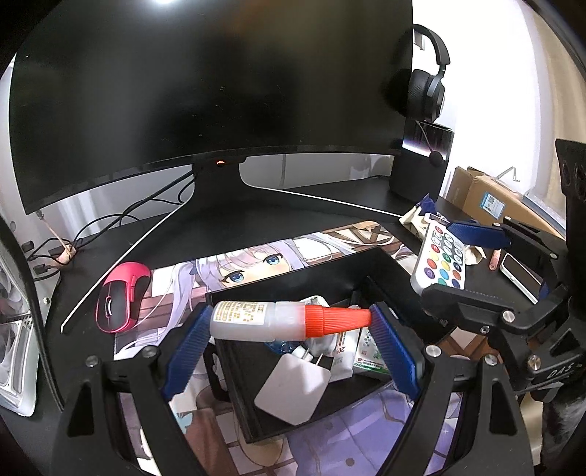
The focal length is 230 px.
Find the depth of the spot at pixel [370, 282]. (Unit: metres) 0.237 m from the camera.
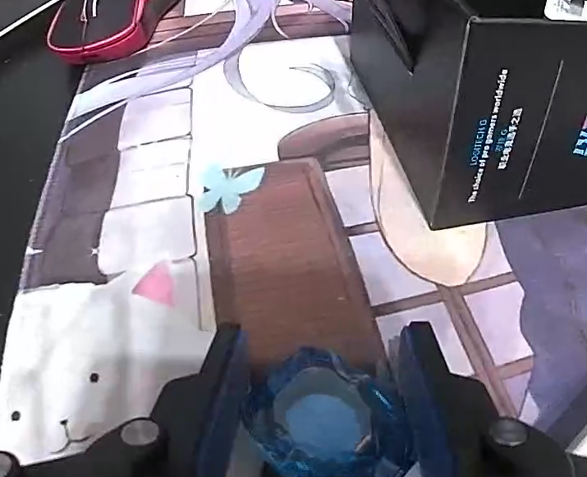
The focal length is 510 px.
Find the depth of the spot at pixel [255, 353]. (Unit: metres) 0.132 m from the camera.
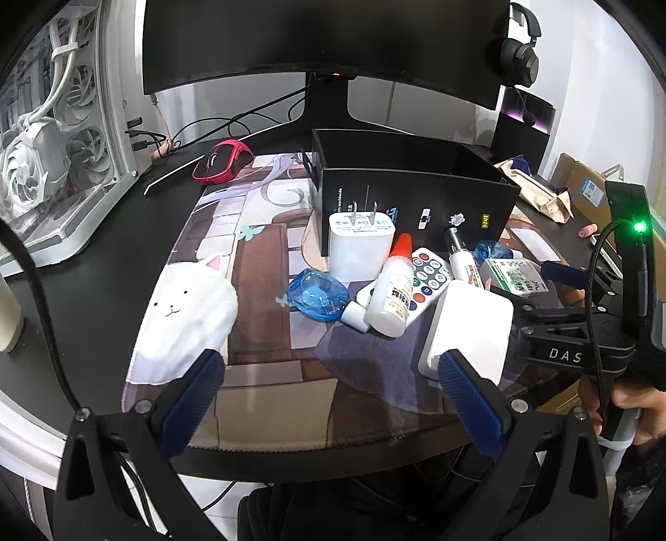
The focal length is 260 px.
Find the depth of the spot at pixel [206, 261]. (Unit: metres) 0.191 m from the camera.
